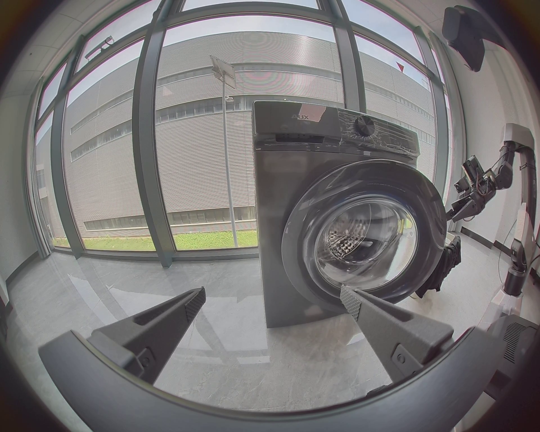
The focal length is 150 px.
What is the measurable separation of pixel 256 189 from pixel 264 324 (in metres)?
0.617

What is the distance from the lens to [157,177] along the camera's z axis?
34.28 inches

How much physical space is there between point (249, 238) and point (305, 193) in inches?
34.01

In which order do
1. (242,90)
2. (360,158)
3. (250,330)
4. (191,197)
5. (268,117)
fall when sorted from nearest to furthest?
(268,117) < (360,158) < (250,330) < (242,90) < (191,197)

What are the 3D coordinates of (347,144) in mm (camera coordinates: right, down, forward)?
(199, -183, 324)

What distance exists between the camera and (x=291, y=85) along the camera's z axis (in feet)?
2.550

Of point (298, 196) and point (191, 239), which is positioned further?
point (191, 239)

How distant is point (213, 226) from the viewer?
1080mm

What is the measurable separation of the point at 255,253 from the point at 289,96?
1160 mm

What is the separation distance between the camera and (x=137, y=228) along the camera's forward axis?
99.0 cm

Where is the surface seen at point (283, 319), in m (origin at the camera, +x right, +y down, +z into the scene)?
(0.056, 0.437, 0.534)

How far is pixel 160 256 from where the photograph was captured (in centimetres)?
92.6

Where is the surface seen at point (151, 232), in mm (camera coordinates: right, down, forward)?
(-839, 119, 857)

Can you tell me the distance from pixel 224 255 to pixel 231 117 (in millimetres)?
988

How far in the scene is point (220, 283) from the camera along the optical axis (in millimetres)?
847

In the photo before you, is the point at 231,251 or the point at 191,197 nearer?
the point at 191,197

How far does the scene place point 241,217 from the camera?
1072 mm

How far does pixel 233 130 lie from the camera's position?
2.819 feet

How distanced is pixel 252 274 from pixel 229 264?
21.7cm

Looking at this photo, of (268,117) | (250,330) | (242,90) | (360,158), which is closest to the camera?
(268,117)

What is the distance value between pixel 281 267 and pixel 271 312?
234 millimetres

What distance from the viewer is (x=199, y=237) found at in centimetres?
109.0

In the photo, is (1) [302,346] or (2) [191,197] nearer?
(1) [302,346]
